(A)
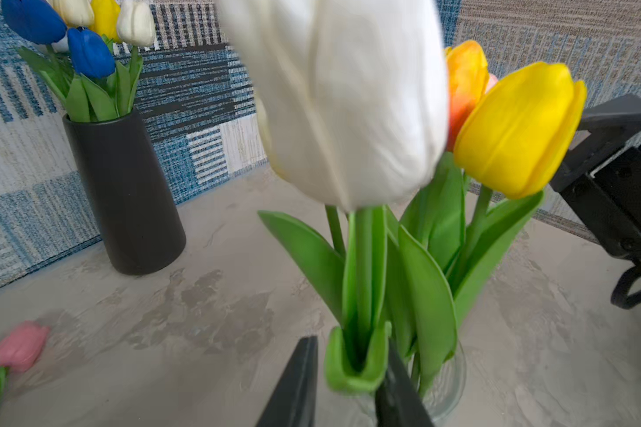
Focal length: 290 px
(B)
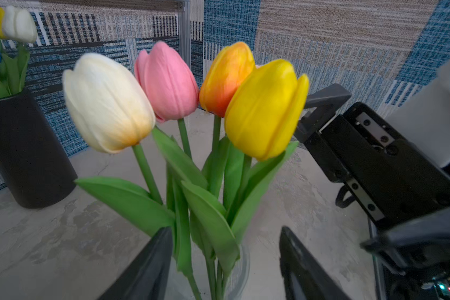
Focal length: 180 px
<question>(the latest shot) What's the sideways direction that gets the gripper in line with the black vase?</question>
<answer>Left.</answer>
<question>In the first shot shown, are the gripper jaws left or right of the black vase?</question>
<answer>Right.</answer>
